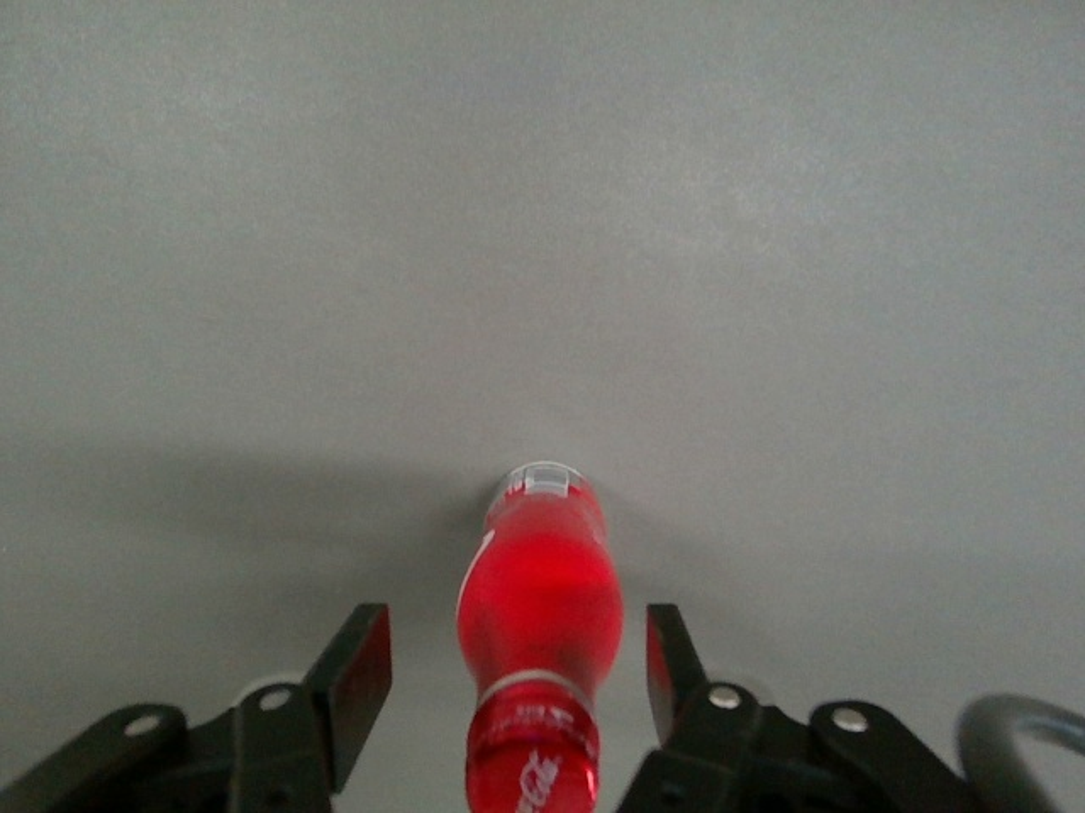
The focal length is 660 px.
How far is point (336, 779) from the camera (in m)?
0.111
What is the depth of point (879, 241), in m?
0.294
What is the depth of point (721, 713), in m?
0.098
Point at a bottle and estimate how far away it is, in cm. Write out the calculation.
Position in the image: (539, 593)
Opposite edges: (460, 637), (619, 637)
Size in pixels = 619 - 460 = 159 px
True size ≈ 4.5 cm
Distance = focal length × true size / size in pixels = 660 × 4.5 / 159 = 18.7 cm
